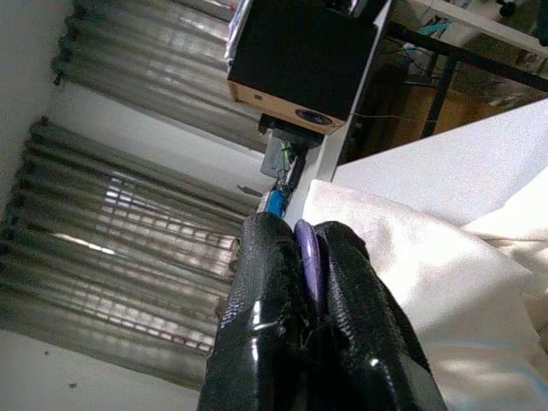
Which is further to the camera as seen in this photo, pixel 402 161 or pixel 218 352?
pixel 402 161

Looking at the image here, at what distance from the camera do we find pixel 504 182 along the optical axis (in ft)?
0.891

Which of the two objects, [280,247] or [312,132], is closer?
[280,247]

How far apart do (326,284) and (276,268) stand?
0.036 feet

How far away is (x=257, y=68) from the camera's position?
91.2 cm

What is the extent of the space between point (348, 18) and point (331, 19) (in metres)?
0.043

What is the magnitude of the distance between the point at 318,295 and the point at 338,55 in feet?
3.122

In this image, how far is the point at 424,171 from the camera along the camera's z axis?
0.412m

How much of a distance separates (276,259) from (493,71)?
1.126m

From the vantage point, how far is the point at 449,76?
92.2cm

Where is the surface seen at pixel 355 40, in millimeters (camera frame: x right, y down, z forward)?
(215, -426, 910)

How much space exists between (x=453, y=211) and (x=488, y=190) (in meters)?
0.046

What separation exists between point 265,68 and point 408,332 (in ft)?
3.058

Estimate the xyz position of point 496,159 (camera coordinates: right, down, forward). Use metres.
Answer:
(0.189, -0.037, 0.294)

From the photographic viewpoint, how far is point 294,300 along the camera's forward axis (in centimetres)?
6.1

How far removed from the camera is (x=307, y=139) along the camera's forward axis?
123.2 centimetres

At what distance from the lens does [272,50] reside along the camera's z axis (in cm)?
91.0

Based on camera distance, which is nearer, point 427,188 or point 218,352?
point 218,352

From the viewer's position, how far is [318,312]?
6.3cm

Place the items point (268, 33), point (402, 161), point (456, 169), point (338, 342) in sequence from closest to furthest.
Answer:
point (338, 342) < point (456, 169) < point (402, 161) < point (268, 33)

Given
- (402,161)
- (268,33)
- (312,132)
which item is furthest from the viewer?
(312,132)

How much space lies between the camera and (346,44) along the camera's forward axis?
0.910m

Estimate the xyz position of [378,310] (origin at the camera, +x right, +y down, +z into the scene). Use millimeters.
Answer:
(18, 19, 60)
